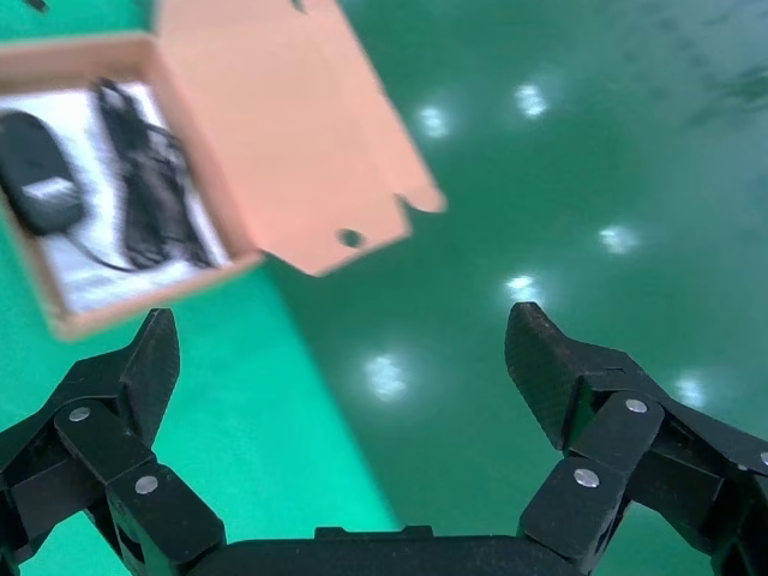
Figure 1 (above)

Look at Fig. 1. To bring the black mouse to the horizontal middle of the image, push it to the right.
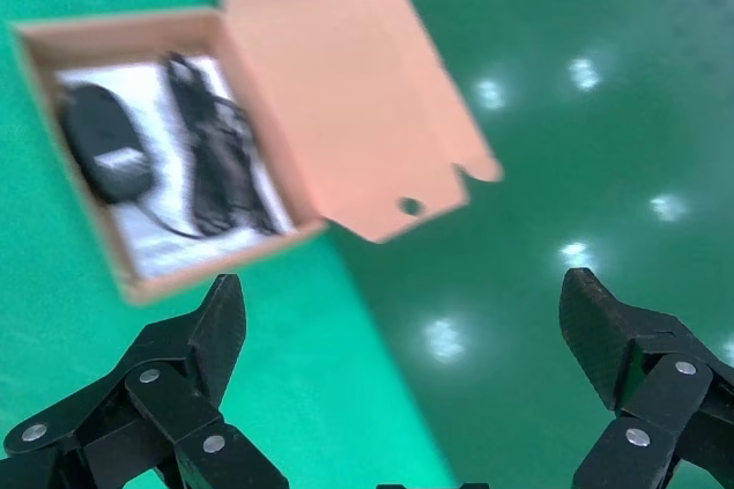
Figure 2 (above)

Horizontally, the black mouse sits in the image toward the left.
